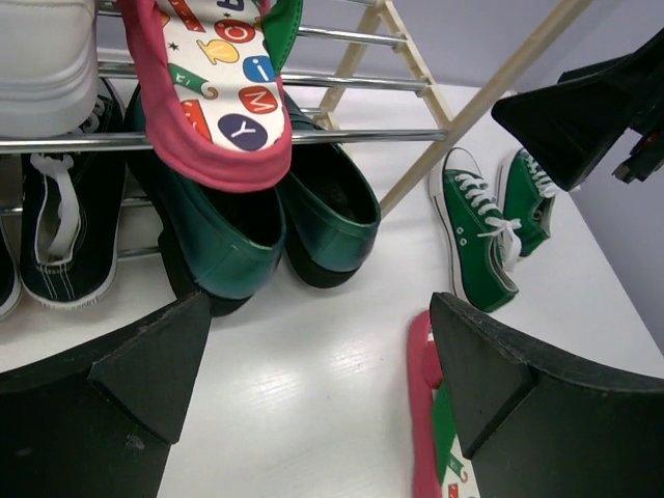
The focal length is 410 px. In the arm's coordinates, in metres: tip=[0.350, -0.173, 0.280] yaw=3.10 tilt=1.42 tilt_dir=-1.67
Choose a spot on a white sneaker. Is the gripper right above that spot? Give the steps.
White sneaker: at (49, 44)
Where the gripper would land: (218, 410)
Gap right in the picture ≈ -0.128 m
Gap up in the picture ≈ 0.122 m
Picture right, in the arm's axes = (cos(yaw), sin(yaw)) = (cos(3.10), sin(3.10)) = (-0.999, 0.042)
Picture up, in the arm's axes = (-sin(yaw), cos(yaw)) = (-0.042, -0.999)
Move = gap right * picture right + gap up * picture up = -0.128 * (-0.999, 0.042) + 0.122 * (-0.042, -0.999) = (0.123, -0.127) m
Goal = tip + move = (0.350, -0.173) + (0.123, -0.127) = (0.473, -0.300) m
Distance to move = sqrt(0.123^2 + (-0.127)^2) = 0.177 m
Lined up (within 0.02 m)? 0.177 >= 0.02, so no
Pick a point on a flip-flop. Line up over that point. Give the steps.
Flip-flop: at (209, 57)
Where the gripper would land: (218, 410)
Gap right in the picture ≈ -0.059 m
Gap up in the picture ≈ 0.161 m
Picture right, in the arm's axes = (cos(yaw), sin(yaw)) = (cos(3.10), sin(3.10)) = (-0.999, 0.042)
Picture up, in the arm's axes = (-sin(yaw), cos(yaw)) = (-0.042, -0.999)
Move = gap right * picture right + gap up * picture up = -0.059 * (-0.999, 0.042) + 0.161 * (-0.042, -0.999) = (0.052, -0.163) m
Goal = tip + move = (0.350, -0.173) + (0.052, -0.163) = (0.402, -0.336) m
Distance to move = sqrt(0.052^2 + (-0.163)^2) = 0.171 m
Lined up before the move (within 0.02 m)? 0.171 >= 0.02, so no
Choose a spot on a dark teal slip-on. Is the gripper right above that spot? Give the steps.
Dark teal slip-on: at (222, 239)
Where the gripper would land: (218, 410)
Gap right in the picture ≈ -0.028 m
Gap up in the picture ≈ 0.102 m
Picture right, in the arm's axes = (cos(yaw), sin(yaw)) = (cos(3.10), sin(3.10)) = (-0.999, 0.042)
Picture up, in the arm's axes = (-sin(yaw), cos(yaw)) = (-0.042, -0.999)
Move = gap right * picture right + gap up * picture up = -0.028 * (-0.999, 0.042) + 0.102 * (-0.042, -0.999) = (0.024, -0.103) m
Goal = tip + move = (0.350, -0.173) + (0.024, -0.103) = (0.374, -0.276) m
Distance to move = sqrt(0.024^2 + (-0.103)^2) = 0.106 m
Lined up (within 0.02 m)? 0.106 >= 0.02, so no
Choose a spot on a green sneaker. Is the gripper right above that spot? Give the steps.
Green sneaker: at (485, 244)
Where the gripper would land: (218, 410)
Gap right in the picture ≈ 0.287 m
Gap up in the picture ≈ 0.199 m
Picture right, in the arm's axes = (cos(yaw), sin(yaw)) = (cos(3.10), sin(3.10)) = (-0.999, 0.042)
Picture up, in the arm's axes = (-sin(yaw), cos(yaw)) = (-0.042, -0.999)
Move = gap right * picture right + gap up * picture up = 0.287 * (-0.999, 0.042) + 0.199 * (-0.042, -0.999) = (-0.295, -0.187) m
Goal = tip + move = (0.350, -0.173) + (-0.295, -0.187) = (0.055, -0.360) m
Distance to move = sqrt((-0.295)^2 + (-0.187)^2) = 0.349 m
Lined up (within 0.02 m)? 0.349 >= 0.02, so no
